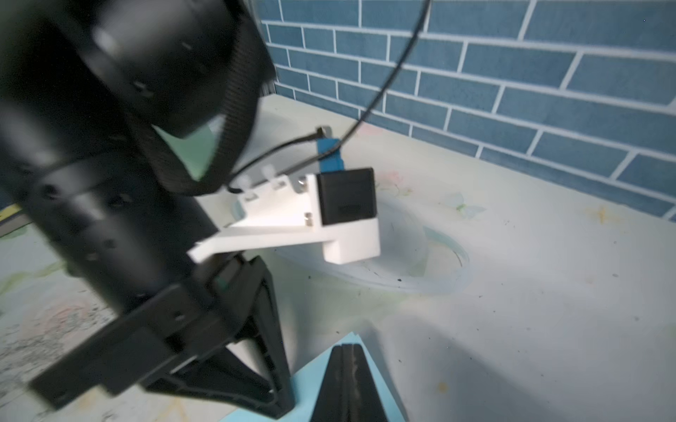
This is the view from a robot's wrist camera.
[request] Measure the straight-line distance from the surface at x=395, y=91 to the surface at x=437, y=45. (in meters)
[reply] 0.095
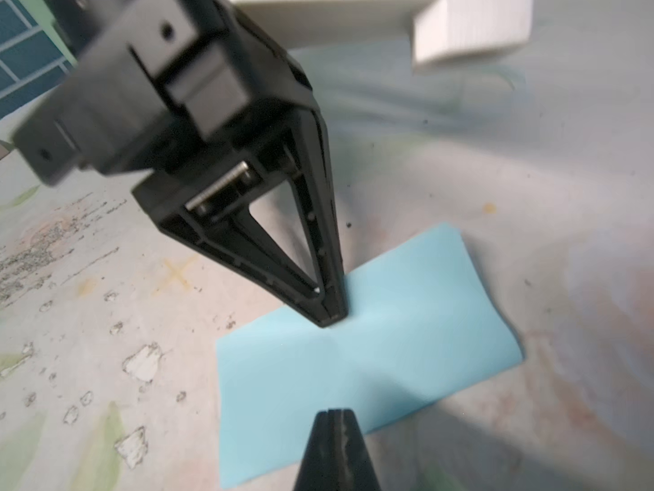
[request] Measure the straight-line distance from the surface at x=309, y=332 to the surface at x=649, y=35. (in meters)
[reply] 0.285
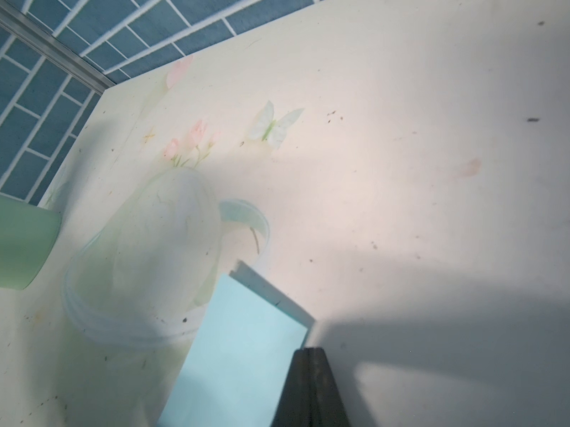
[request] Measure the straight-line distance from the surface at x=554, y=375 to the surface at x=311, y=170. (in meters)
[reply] 0.120
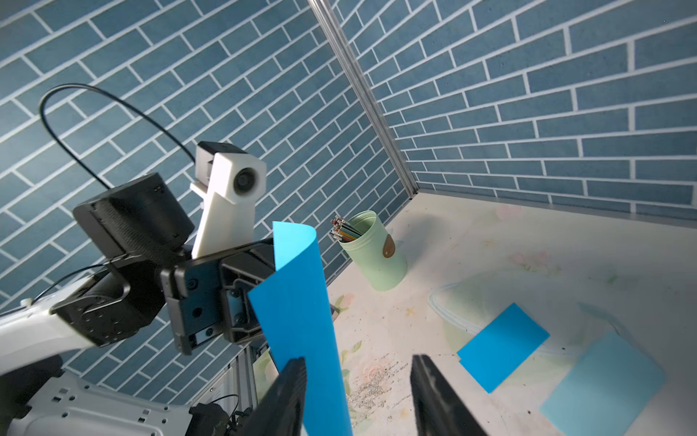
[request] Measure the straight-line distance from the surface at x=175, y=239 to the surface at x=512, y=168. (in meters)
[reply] 0.632
